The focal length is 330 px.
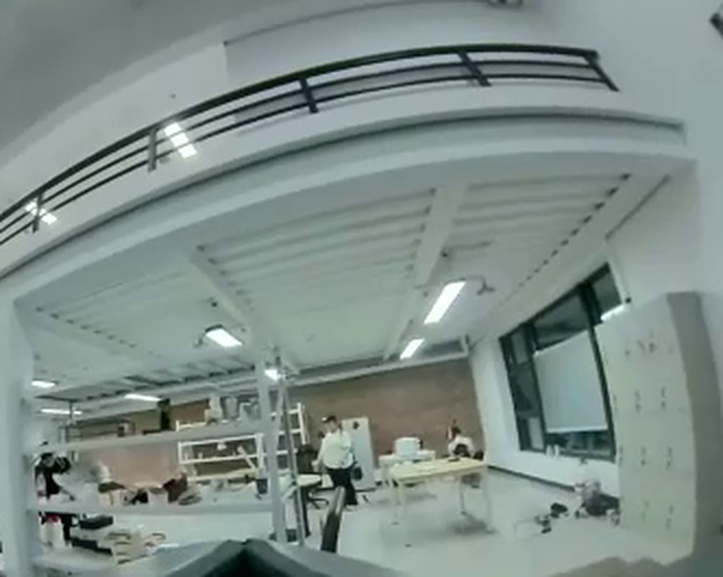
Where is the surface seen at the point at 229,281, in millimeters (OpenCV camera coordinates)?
(-1241, -105, 3055)

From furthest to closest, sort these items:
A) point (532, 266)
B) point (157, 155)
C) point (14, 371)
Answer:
point (532, 266)
point (157, 155)
point (14, 371)

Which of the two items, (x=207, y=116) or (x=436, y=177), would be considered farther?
(x=207, y=116)

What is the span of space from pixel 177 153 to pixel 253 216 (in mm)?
1134

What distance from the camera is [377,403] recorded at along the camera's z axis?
5.964 m

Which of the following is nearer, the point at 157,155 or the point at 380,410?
the point at 157,155

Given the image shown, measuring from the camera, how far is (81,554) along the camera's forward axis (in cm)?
120.5

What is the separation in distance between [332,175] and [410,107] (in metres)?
0.627

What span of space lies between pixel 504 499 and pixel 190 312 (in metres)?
4.870

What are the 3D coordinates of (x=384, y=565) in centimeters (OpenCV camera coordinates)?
(40.1, 247.9, 245.2)

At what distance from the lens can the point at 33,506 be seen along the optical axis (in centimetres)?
115.2

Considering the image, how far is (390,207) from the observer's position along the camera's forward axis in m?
2.729

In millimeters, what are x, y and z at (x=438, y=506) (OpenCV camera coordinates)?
(1315, 3001, 4242)

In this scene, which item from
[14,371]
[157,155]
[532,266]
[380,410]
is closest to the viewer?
[14,371]

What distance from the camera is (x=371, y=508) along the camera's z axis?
452.4cm

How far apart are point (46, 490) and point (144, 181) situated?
2.419 metres

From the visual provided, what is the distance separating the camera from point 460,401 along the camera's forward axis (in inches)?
235.03

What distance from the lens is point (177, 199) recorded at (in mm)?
1892

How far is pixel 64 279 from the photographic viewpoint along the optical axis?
176.8 centimetres

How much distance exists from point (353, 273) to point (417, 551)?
290.2 cm

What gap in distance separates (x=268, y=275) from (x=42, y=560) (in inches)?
123.15

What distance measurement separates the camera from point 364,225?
9.363 feet

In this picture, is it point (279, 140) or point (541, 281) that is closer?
point (279, 140)
